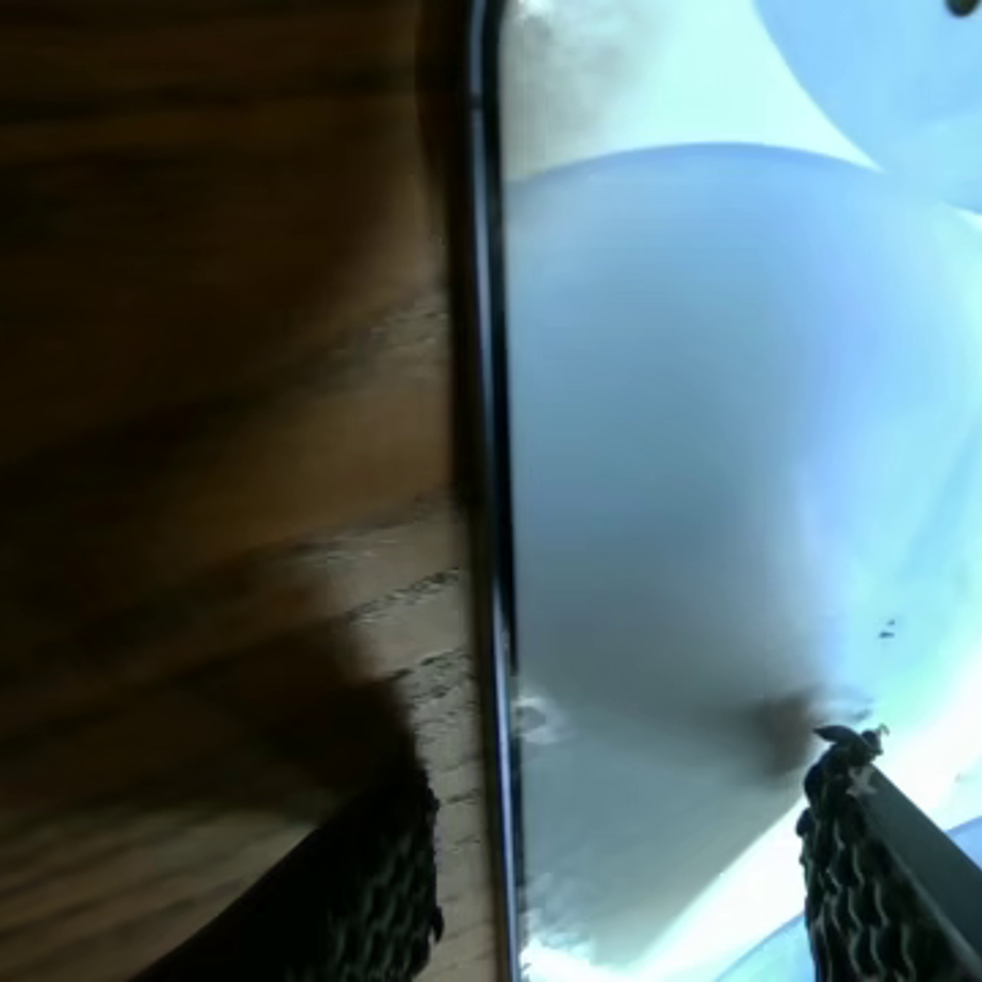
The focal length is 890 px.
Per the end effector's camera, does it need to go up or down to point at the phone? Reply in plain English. Up from the camera's view.
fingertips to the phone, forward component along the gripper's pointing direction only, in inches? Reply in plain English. The phone is 0.2 inches ahead.
